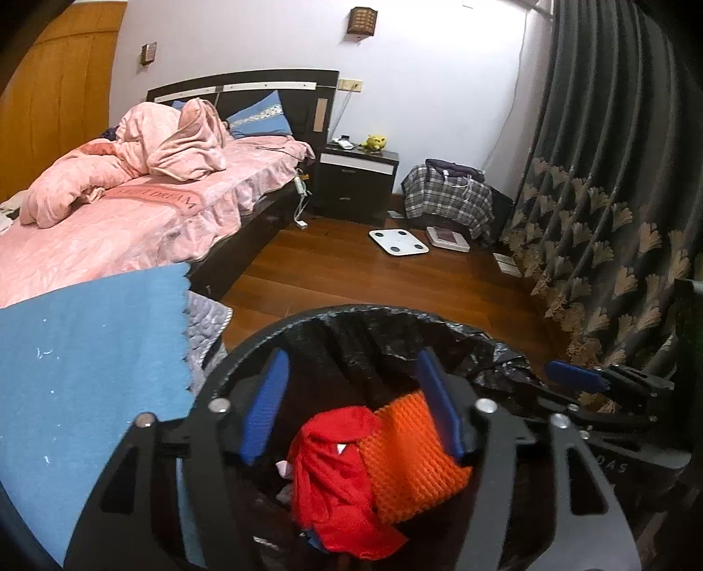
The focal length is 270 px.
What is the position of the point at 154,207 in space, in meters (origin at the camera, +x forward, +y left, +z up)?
(0.616, 0.589, 0.240)

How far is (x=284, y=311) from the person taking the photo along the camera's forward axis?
1.031m

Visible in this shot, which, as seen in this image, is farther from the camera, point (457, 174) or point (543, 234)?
point (457, 174)

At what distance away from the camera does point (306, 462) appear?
22.9 centimetres

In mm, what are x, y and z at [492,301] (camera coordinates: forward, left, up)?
(1309, -742, -70)

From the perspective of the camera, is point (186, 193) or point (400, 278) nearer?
point (186, 193)

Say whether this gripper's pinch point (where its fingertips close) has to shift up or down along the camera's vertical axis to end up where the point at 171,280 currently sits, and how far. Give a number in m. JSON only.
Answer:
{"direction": "up", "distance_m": 0.047}

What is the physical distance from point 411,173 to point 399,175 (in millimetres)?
217

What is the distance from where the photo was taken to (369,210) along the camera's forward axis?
170.6cm

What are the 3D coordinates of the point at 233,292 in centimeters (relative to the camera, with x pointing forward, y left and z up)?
(105.6, 49.9, -1.6)

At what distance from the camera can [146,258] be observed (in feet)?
1.809

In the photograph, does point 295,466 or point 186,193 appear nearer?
point 295,466

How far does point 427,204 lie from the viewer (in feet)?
5.609

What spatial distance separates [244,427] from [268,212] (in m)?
1.304

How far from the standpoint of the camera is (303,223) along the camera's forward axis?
1612 millimetres

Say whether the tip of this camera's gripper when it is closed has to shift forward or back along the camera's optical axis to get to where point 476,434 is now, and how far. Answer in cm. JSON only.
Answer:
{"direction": "back", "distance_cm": 6.3}

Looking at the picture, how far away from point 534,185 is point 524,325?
93.3cm

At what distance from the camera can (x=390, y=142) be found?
1.749 metres

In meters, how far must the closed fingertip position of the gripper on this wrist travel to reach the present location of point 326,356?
0.178

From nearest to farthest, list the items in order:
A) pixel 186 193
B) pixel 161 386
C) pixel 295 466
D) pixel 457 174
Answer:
pixel 161 386, pixel 295 466, pixel 186 193, pixel 457 174

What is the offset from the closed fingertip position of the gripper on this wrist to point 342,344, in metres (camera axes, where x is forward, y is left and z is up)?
(0.178, 0.012, -0.030)

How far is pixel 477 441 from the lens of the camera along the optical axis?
6.5cm

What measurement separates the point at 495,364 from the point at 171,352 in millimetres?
354

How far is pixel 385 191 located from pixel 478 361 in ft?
4.909

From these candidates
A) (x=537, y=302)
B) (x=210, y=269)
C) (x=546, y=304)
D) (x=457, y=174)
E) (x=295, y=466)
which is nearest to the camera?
(x=295, y=466)

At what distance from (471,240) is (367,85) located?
4.500 feet

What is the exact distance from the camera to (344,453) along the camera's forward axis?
259 mm
